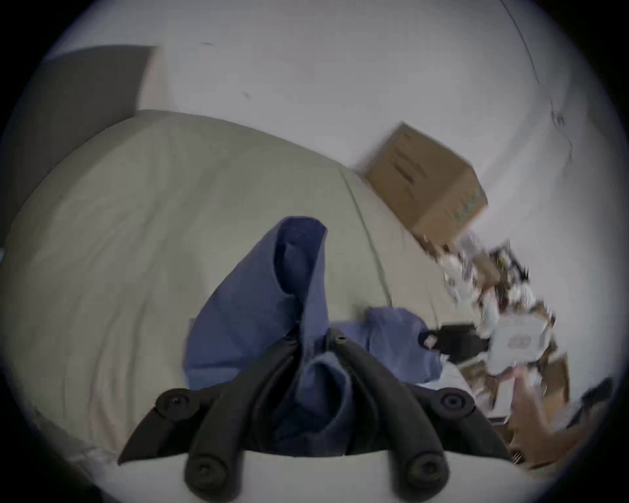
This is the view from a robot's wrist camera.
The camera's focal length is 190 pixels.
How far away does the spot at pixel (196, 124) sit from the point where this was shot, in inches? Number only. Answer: 23.4
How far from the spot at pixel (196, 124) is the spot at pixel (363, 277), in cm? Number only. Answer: 92.4
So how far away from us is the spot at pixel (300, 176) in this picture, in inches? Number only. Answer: 25.8
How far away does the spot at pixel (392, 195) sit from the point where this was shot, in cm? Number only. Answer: 99.6
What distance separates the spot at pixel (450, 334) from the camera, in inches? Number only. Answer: 8.7
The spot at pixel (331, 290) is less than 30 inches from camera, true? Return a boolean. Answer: true
